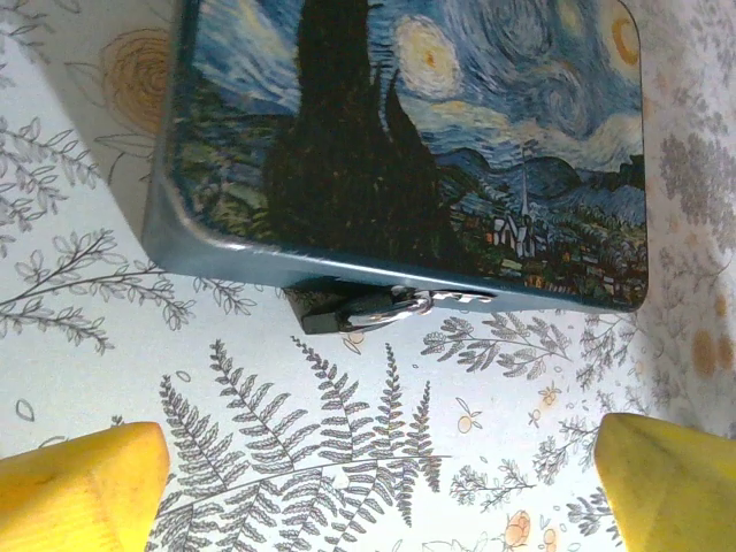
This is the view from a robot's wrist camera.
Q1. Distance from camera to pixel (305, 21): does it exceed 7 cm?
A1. yes

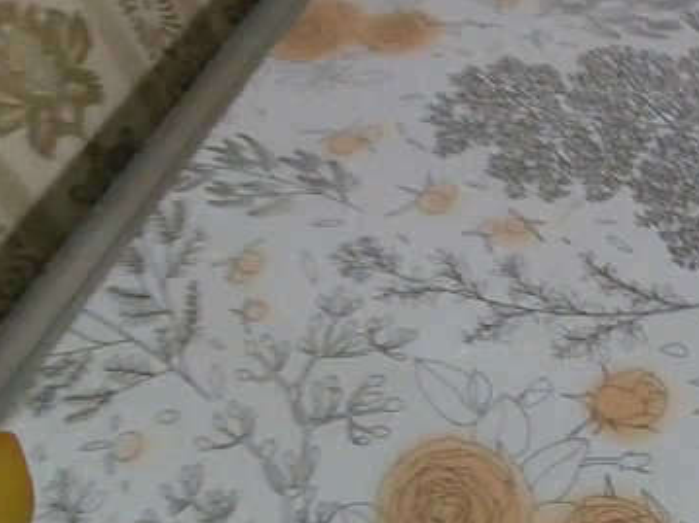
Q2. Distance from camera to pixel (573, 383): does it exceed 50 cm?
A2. no

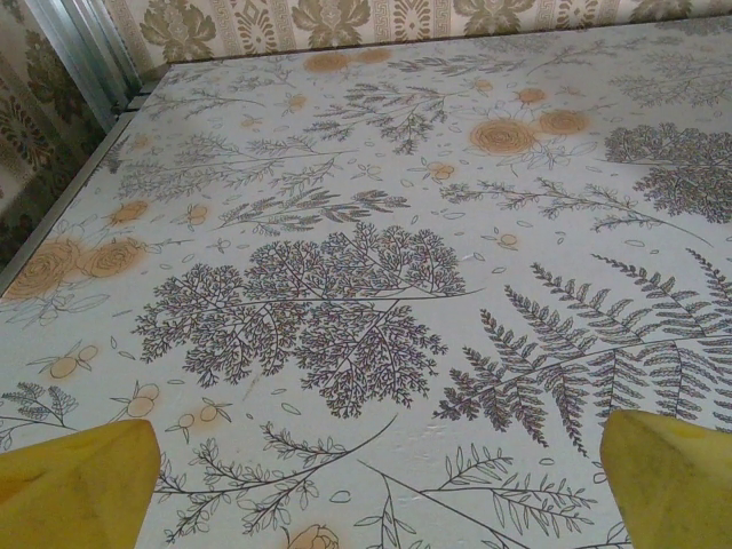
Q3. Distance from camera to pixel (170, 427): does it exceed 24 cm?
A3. no

